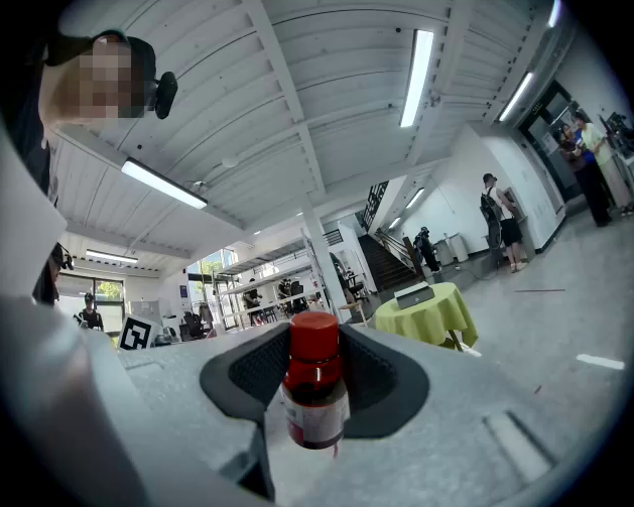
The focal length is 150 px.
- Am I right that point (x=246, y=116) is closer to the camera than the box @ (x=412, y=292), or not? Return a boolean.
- false
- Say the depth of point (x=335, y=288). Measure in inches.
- It's about 100.5 inches away.
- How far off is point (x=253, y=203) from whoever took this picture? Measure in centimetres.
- The depth is 268.0 centimetres.
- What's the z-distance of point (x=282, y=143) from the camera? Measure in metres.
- Roughly 1.698 metres from the viewpoint.
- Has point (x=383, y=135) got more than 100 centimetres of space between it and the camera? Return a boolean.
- true
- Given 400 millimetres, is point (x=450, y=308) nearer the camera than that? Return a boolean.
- false
